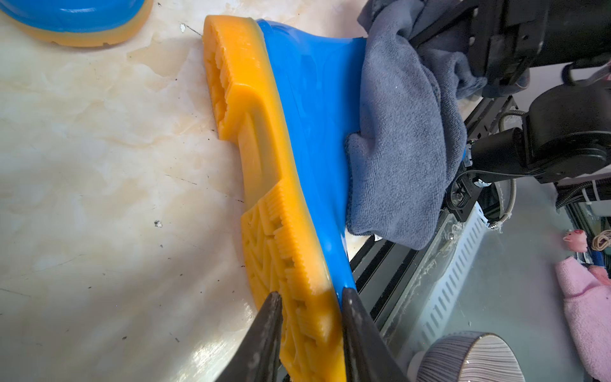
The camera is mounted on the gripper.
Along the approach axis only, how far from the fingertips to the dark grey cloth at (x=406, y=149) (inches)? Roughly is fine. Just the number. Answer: 4
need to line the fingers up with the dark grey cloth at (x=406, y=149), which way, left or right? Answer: right
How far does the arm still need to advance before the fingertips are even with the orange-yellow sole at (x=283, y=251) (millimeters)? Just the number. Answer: 15
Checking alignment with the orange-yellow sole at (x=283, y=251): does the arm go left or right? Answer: left
